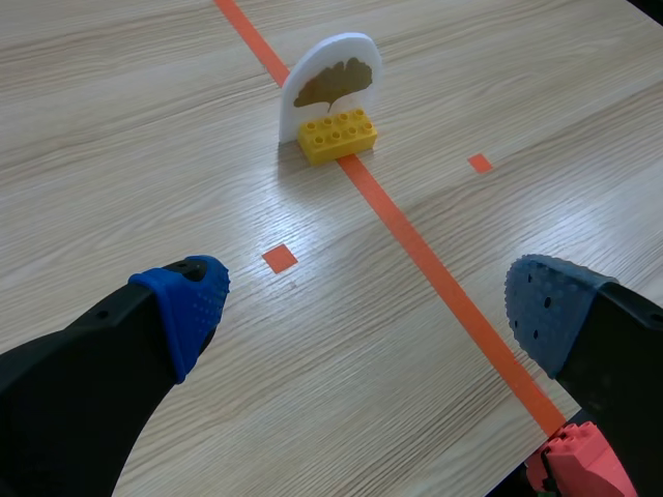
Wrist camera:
Q1. Guess how far the brown ginkgo leaf is from the lens. Give it in m. Roughly is fine.
A1. 0.33 m

Q2. Guess how far the yellow brick is from the lens. Give it in m. Roughly is fine.
A2. 0.36 m

Q3. Could you tell me the width of the yellow brick? Give it in m. Roughly is fine.
A3. 0.04 m

